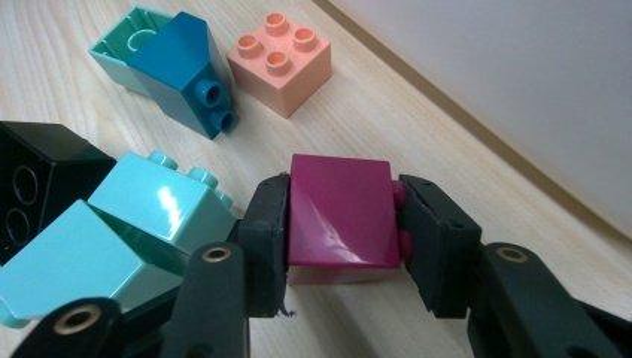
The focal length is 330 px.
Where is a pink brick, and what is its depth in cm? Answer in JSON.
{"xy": [279, 58], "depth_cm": 12.7}
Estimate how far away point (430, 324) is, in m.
0.101
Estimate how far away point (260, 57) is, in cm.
13.0
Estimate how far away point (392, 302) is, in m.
0.104
